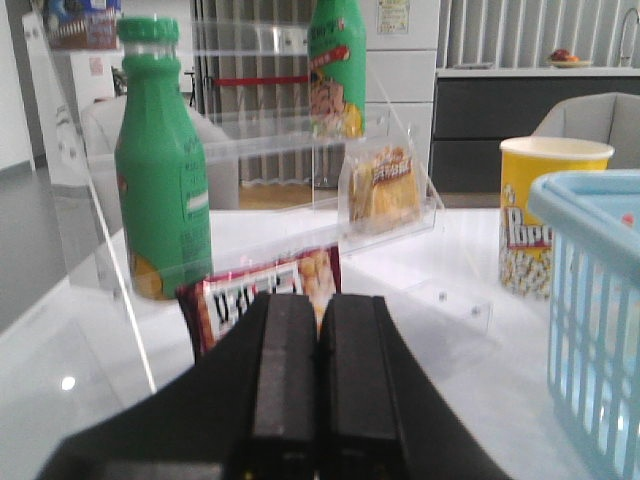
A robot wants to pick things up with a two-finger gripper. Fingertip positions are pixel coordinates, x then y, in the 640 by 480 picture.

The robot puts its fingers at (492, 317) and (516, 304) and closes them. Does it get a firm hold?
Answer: No

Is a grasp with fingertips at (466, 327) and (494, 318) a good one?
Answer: Yes

